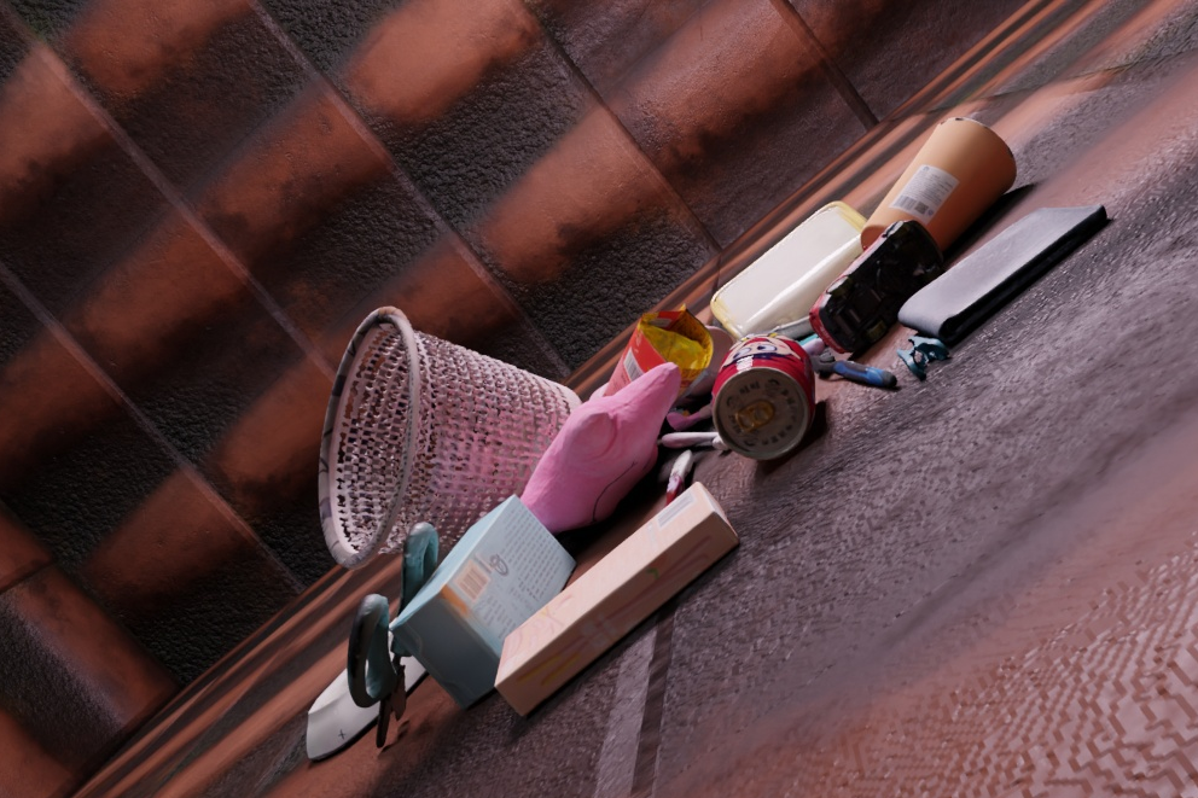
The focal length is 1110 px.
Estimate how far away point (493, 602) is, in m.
0.755
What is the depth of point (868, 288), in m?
0.787
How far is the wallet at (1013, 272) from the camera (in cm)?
68.0
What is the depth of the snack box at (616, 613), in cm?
64.7
